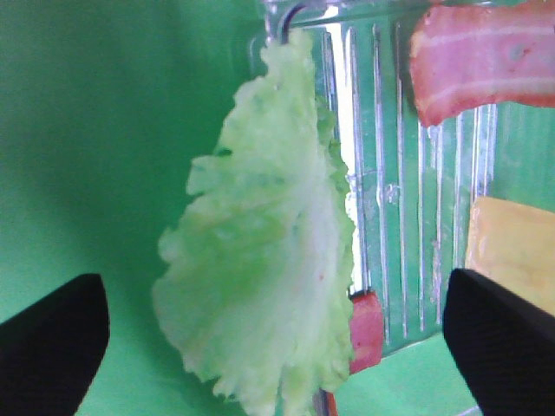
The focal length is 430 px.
the bacon strip at pixel (477,55) in-plane end effector correction:
9.0 centimeters to the right, 6.0 centimeters up
tool tip to the bacon strip at pixel (477,55) along axis:
9.5 centimeters
